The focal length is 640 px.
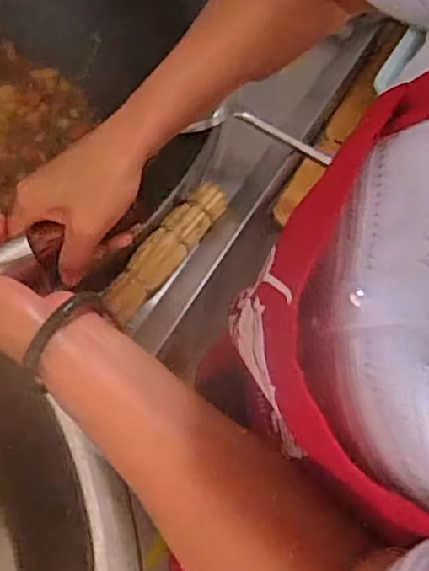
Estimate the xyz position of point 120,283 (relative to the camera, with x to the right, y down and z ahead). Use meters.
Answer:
(-0.108, -0.005, 0.733)

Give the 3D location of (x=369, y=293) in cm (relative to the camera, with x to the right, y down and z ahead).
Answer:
(6.5, 0.1, 28.8)

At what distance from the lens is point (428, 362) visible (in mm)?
264

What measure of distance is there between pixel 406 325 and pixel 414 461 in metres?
0.050

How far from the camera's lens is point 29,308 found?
15.08 inches

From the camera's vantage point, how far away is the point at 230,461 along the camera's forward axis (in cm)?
38.1

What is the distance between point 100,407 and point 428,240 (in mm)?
203

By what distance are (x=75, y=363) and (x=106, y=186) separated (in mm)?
117

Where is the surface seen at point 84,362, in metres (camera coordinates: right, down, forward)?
(-0.078, 0.043, 0.385)

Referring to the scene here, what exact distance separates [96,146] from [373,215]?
20.1 centimetres

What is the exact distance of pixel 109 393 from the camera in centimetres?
38.2

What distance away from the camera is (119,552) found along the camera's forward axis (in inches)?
18.06

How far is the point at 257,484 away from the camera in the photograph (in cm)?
37.8

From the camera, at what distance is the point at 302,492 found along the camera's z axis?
1.275ft

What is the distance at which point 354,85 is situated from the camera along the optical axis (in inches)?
40.75

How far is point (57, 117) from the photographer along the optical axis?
1.137 m
